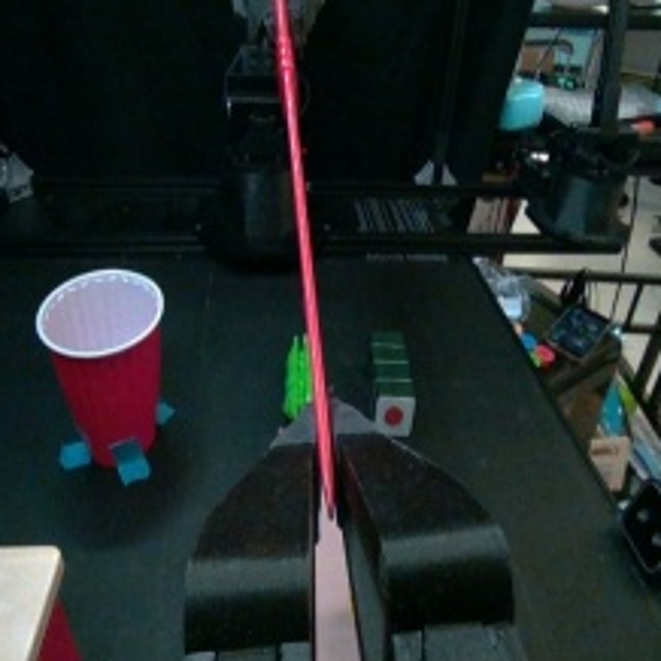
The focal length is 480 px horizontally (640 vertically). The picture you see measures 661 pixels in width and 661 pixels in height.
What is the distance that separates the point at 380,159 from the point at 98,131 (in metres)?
0.589

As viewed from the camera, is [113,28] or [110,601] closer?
[110,601]

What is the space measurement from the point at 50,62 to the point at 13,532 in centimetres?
71.6

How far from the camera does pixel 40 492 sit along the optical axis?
0.471 metres

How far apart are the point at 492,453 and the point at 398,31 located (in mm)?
675

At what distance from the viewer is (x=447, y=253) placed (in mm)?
867

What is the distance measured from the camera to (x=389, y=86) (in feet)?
3.234

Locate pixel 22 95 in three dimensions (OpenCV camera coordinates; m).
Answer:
(-0.588, -0.337, 0.886)

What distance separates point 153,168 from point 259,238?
1.128 feet

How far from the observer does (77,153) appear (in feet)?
3.123

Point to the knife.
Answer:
(301, 228)

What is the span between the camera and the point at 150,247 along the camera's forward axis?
806 mm

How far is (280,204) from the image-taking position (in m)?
0.799

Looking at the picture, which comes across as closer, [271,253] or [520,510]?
[520,510]

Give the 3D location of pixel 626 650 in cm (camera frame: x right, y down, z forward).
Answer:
(25.4, 20.7, 41.0)

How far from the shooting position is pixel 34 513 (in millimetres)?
454

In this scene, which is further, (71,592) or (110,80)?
(110,80)

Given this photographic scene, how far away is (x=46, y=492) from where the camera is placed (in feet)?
1.546
